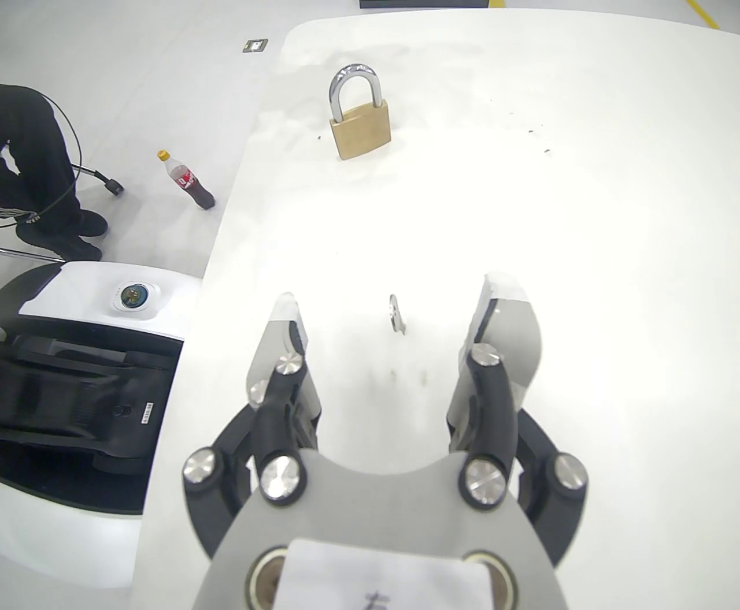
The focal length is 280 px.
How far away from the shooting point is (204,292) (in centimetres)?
19.2

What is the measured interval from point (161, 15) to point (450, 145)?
3004mm

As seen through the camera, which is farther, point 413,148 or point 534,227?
point 413,148

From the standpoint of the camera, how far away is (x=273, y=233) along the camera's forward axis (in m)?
0.203

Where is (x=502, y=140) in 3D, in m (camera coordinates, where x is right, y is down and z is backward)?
(0.094, -0.122, -0.218)

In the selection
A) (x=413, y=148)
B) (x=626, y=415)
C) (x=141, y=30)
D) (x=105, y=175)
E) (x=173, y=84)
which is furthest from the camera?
(x=141, y=30)

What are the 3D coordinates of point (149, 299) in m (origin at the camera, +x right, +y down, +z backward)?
(-0.452, 0.010, -0.503)

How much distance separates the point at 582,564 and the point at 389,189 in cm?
24.0

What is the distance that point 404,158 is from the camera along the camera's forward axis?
0.719 feet

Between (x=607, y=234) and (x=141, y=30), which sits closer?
(x=607, y=234)

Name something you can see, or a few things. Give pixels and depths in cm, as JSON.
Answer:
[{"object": "brass padlock", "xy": [360, 129], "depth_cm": 21.1}, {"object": "drink bottle", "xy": [188, 181], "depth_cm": 100.0}, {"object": "small silver key", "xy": [395, 316], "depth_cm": 16.9}]

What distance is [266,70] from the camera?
4.795ft

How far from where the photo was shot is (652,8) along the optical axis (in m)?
1.466

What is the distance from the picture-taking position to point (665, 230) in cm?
17.9

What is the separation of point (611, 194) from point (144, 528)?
1.200 feet

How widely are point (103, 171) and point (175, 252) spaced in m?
0.738

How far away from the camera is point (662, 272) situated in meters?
0.169

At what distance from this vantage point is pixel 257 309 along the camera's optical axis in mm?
182
